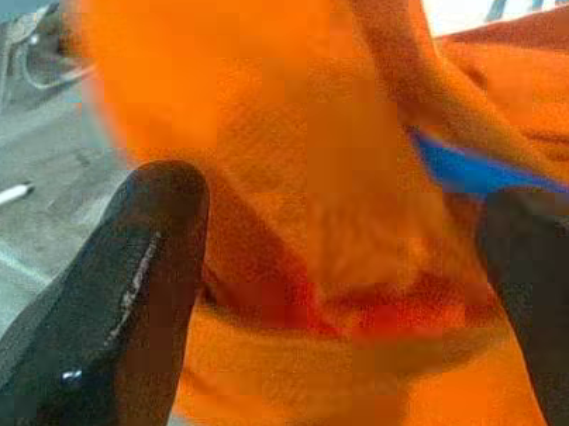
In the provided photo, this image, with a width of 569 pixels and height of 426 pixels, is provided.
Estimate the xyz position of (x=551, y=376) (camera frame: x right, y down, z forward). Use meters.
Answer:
(0.038, 0.023, 0.080)

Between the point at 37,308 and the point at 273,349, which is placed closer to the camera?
the point at 37,308

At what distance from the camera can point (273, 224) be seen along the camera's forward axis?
103mm

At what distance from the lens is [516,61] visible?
0.349ft

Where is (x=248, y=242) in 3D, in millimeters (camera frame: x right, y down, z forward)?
(-7, 5, 108)

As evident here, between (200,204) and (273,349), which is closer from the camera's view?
(200,204)

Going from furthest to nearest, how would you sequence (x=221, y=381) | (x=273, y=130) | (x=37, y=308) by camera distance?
(x=221, y=381) > (x=273, y=130) > (x=37, y=308)

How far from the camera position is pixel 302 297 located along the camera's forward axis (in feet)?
0.375

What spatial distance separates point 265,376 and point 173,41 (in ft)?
0.210

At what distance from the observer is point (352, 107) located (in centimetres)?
9.1

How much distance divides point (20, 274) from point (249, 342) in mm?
815

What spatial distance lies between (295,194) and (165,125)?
2.6 centimetres

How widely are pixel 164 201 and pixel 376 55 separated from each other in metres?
0.043

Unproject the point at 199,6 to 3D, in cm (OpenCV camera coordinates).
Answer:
(-1.3, -3.3, 8.8)

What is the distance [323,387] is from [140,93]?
64 millimetres

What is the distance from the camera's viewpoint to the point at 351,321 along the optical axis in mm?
113

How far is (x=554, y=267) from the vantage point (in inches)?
3.01

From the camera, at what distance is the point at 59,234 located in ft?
3.468

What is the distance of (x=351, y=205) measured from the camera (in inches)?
3.99

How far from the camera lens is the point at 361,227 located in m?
0.103

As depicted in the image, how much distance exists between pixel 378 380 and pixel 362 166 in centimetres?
4.3

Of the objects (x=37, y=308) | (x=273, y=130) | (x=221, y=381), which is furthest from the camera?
(x=221, y=381)

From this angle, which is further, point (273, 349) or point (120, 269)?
point (273, 349)
